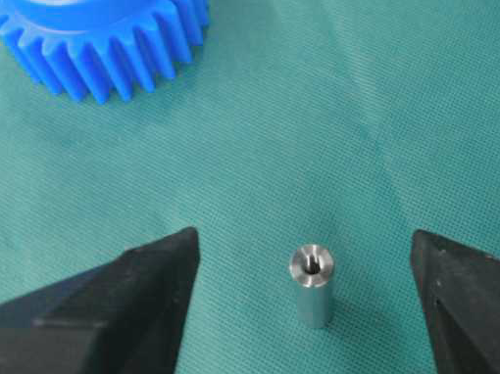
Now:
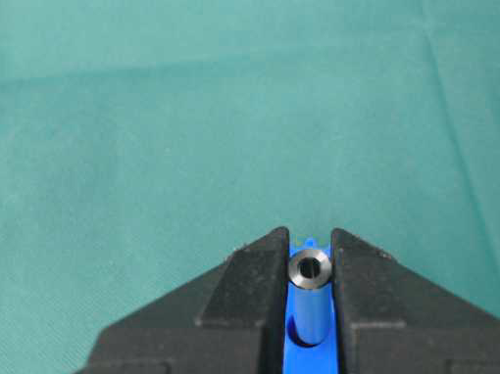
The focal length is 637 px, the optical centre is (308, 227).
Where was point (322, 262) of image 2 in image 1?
moved
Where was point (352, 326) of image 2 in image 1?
on the gripper
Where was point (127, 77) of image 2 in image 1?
out of view
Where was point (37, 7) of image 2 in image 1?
out of view
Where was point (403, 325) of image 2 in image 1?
on the gripper
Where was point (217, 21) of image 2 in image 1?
out of view
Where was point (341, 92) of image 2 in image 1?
out of view
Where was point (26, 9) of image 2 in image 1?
out of view
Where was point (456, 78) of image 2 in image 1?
out of view
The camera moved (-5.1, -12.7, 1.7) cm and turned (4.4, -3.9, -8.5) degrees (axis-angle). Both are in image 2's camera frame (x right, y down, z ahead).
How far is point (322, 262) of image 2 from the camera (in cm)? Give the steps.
In image 1: it moved, so can't triangulate
Estimated depth ≈ 14.8 cm
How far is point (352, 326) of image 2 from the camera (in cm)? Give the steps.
In image 1: it moves with the camera, so can't triangulate
Estimated depth ≈ 10.3 cm
